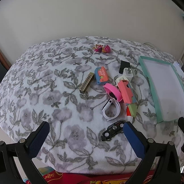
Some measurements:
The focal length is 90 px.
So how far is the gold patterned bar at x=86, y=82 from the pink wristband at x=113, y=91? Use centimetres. 9.8 centimetres.
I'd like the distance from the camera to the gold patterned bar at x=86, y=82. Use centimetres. 28.4 centimetres.
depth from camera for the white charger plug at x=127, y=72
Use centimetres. 27.1 centimetres.
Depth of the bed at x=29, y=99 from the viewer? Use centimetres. 28.8 centimetres.
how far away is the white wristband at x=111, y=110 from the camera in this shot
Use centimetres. 25.3 centimetres.
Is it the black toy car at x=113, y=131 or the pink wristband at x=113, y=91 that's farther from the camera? The pink wristband.
